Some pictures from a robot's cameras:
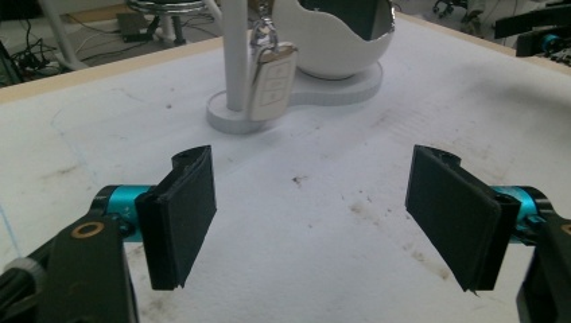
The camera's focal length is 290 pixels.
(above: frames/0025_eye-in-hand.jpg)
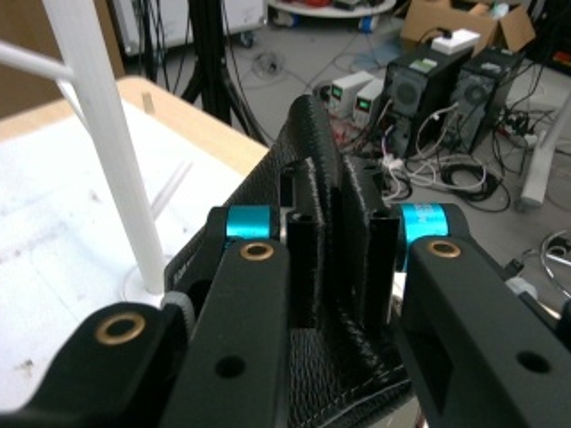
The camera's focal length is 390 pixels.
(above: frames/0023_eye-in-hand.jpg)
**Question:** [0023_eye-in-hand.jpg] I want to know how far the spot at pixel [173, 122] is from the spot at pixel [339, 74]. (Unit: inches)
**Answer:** approx 66.7in

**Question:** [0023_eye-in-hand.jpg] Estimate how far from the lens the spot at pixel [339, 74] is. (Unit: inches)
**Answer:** Estimated at 80.1in.

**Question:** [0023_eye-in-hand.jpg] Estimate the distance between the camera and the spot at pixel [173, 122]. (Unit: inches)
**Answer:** Maybe 20.4in.

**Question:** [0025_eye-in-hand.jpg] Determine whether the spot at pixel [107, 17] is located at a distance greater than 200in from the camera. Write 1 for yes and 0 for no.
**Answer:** 0

